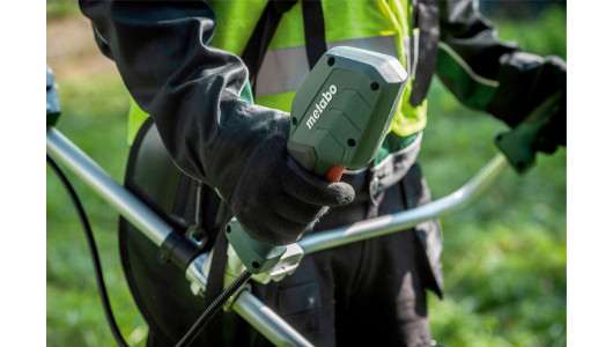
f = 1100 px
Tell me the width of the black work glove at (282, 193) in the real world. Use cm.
roughly 9.7 centimetres
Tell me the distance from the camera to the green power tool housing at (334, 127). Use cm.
roughly 109.3 centimetres
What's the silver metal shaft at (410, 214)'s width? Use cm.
roughly 2.0 centimetres
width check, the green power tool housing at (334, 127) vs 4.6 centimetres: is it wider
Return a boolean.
true
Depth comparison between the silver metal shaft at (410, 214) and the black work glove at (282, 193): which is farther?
the silver metal shaft
